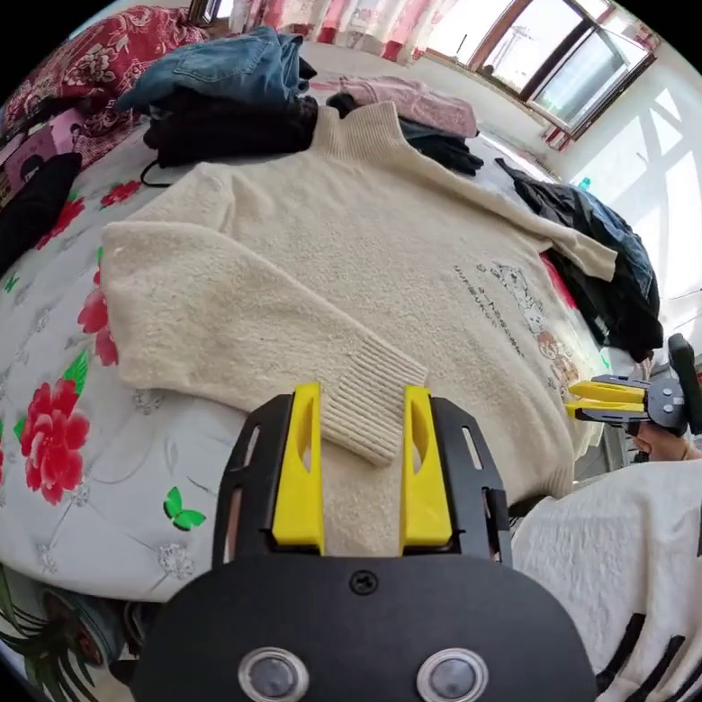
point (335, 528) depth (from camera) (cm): 16.7
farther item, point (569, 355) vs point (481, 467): point (569, 355)
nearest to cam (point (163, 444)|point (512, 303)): point (163, 444)
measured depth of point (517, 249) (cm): 45.3
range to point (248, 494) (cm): 6.6
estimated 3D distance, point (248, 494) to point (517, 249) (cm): 61.1
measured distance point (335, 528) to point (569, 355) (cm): 47.2
